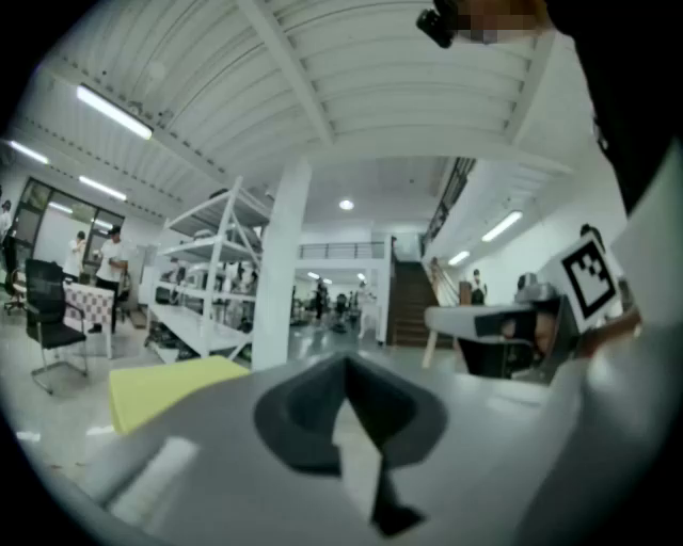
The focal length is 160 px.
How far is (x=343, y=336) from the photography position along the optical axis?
11.122 ft

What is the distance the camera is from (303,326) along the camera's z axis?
399.5 centimetres

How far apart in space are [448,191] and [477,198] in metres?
1.933

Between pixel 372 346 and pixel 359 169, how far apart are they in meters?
5.508

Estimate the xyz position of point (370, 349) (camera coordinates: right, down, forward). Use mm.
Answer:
(489, 1305, 2553)

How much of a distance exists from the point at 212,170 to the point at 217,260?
1982 mm

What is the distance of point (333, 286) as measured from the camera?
7.225 m

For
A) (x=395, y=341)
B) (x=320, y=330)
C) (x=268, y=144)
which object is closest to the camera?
(x=268, y=144)

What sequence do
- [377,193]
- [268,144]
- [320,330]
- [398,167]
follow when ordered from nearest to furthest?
[268,144] → [320,330] → [398,167] → [377,193]

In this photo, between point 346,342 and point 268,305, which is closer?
point 268,305

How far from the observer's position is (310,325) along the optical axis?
423.2 cm

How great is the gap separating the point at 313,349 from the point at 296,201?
2125 mm

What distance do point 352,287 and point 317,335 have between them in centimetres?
395.1

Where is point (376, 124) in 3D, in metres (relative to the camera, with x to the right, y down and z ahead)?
(0.352, -1.528, 1.290)

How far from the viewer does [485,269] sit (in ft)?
12.270

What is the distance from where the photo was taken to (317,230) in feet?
24.543

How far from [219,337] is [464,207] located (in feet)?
12.273

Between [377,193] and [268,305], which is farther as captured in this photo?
[377,193]

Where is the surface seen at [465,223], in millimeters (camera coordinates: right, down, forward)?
(2360, -938, 2561)

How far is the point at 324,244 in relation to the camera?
731.6 centimetres

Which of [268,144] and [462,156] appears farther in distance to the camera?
[268,144]

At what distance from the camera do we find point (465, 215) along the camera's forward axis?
7.587 ft

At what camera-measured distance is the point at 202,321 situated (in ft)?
5.011
